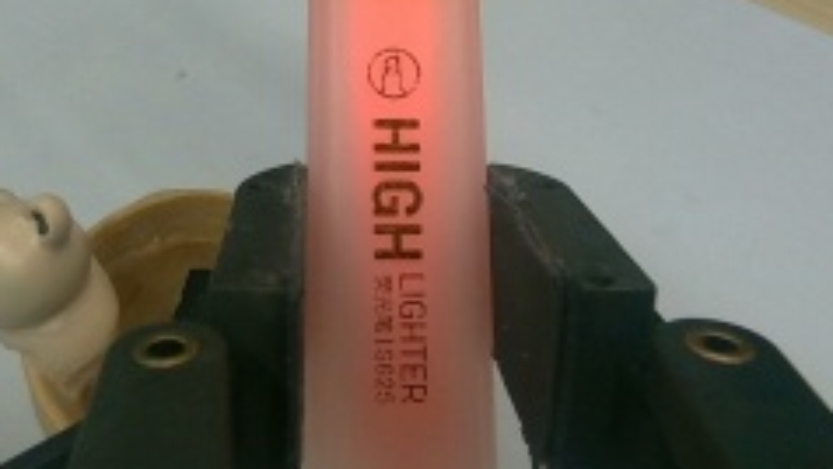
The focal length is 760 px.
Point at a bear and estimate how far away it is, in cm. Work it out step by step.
Pixel: (33, 281)
Endpoints: (0, 335), (89, 246)
Size in pixels = sqrt((89 - 0)**2 + (335 - 246)**2) = 126 px
True size ~ 2.4 cm
Depth = focal length * true size / size in pixels = 760 * 2.4 / 126 = 14.5 cm
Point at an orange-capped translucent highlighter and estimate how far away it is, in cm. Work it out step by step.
Pixel: (397, 334)
Endpoints: (309, 171), (484, 171)
Size in pixels = 484 - 309 = 175 px
True size ~ 1.9 cm
Depth = focal length * true size / size in pixels = 760 * 1.9 / 175 = 8.3 cm
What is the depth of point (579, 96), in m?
0.31
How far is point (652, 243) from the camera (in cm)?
25.5
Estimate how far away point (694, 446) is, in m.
0.06
